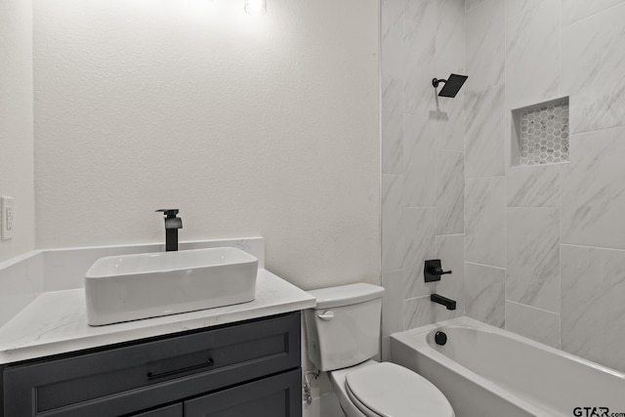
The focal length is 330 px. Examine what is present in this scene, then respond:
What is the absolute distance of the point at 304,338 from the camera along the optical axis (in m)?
1.65

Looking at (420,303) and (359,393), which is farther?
(420,303)

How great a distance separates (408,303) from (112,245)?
5.23ft

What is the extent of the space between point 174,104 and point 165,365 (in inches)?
39.2

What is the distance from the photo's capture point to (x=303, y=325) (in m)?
1.63

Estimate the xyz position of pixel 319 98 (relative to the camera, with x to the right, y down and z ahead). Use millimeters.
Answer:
(37, -565, 1688)

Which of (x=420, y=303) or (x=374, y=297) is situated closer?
(x=374, y=297)

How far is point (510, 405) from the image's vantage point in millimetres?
1300

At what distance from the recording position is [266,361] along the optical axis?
1039mm

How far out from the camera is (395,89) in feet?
6.29

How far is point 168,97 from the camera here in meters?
1.36

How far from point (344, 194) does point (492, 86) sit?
3.88 feet

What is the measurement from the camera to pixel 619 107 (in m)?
1.46

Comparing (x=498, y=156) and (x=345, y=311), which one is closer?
(x=345, y=311)

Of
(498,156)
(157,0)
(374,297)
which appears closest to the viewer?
(157,0)

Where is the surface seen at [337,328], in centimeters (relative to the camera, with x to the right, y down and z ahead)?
(11, 55, 152)

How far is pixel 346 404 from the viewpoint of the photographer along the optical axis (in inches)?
54.9

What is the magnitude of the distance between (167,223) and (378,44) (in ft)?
4.87

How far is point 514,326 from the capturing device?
192cm

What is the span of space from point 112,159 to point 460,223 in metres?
1.99

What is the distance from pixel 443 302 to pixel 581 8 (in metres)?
1.66

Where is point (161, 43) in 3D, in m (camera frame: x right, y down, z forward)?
(-0.61, -0.67, 1.34)

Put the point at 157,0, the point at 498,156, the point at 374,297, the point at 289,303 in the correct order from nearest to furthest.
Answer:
1. the point at 289,303
2. the point at 157,0
3. the point at 374,297
4. the point at 498,156
